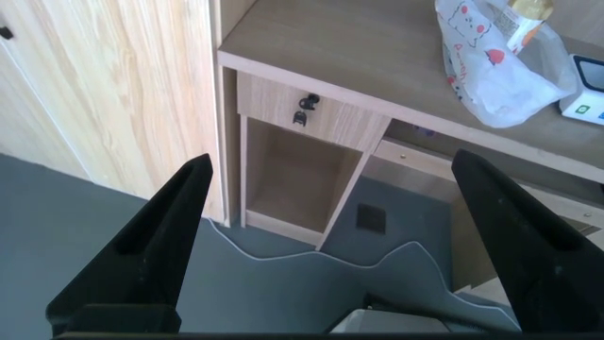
* **the locked drawer seen at 346,126 longest visible dimension (centimeters):** 28.5
